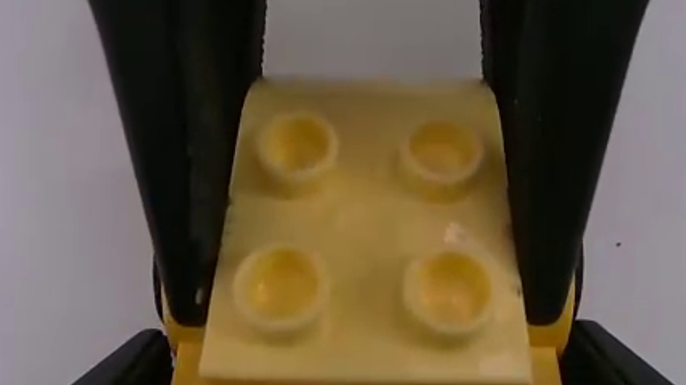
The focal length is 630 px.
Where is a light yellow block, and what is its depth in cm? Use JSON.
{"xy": [343, 329], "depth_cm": 6.6}
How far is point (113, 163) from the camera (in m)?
0.127
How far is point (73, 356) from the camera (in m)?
0.103
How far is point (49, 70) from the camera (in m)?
0.142
